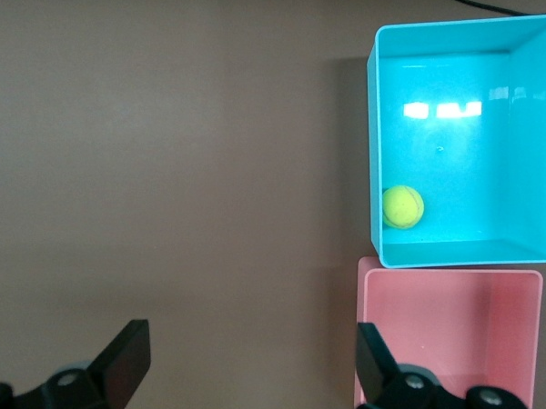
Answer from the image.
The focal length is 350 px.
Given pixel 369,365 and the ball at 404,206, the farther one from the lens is the ball at 404,206.
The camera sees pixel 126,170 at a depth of 588 mm.
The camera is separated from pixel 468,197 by 558 mm.
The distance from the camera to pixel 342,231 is 576 mm.
